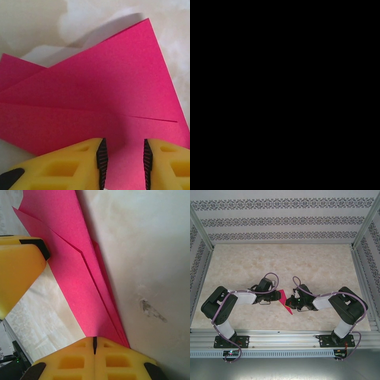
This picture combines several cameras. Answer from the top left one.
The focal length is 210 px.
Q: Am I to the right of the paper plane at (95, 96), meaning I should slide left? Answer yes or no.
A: Yes.
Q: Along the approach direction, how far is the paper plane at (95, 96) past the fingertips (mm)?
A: 8
